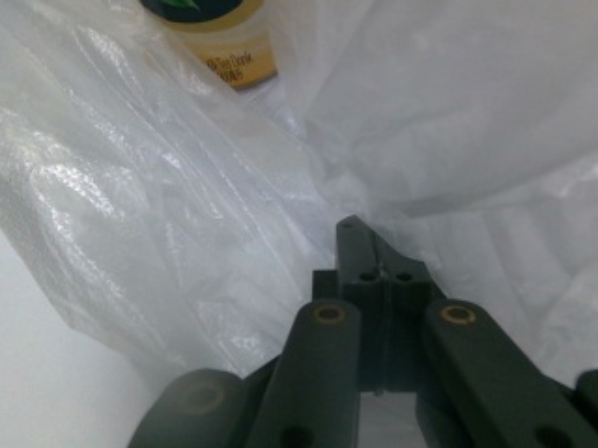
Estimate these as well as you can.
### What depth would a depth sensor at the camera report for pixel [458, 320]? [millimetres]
66mm

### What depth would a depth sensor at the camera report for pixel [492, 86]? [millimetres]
154mm

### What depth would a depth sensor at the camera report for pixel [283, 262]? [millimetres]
142mm

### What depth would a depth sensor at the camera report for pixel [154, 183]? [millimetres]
148mm

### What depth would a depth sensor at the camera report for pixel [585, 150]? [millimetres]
139mm

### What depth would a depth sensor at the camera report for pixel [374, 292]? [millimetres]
77mm

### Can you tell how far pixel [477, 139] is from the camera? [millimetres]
154mm

